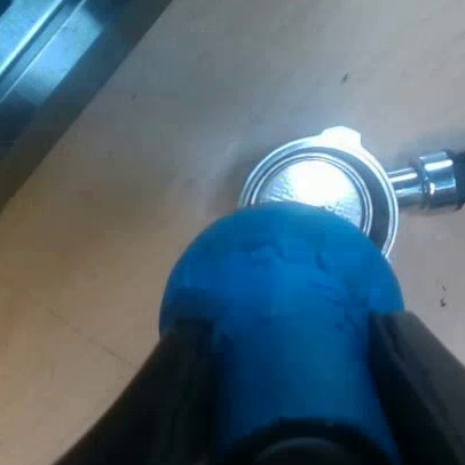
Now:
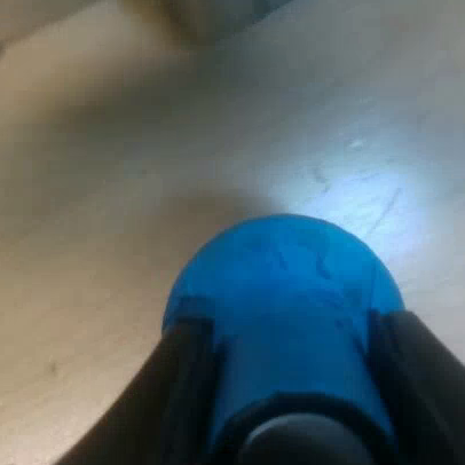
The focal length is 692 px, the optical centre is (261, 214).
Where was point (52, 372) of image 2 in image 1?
out of view
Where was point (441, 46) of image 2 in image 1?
[49, 309]
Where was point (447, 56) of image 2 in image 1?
[56, 314]
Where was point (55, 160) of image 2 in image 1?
out of view
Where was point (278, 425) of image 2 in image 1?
moved
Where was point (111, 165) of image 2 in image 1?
out of view
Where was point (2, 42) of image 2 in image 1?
out of view
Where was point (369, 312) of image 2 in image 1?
on the gripper
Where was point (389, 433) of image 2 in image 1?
on the gripper
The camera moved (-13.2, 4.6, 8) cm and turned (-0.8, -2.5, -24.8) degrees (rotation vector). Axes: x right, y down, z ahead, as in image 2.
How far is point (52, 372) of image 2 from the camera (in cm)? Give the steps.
Match in image 1: out of view, so can't triangulate
Depth ~ 19.4 cm
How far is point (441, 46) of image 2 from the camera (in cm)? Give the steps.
Match in image 1: (49, 309)
Lens distortion: small
Corrected for the turn = (49, 309) rotated by (0.8, 2.5, 24.8) degrees = (63, 208)
Parallax in x = 63 - 441 = -378 px
Pixels from centre = 63 - 261 = -198 px
Depth = (focal length * move right - pixels from centre * move ahead) / parallax = (692 * (-13.2) - (-198) * 8) / (-378) = (-9134.4 - (-1584)) / (-378) = -7550.4 / (-378) = 20.0 cm
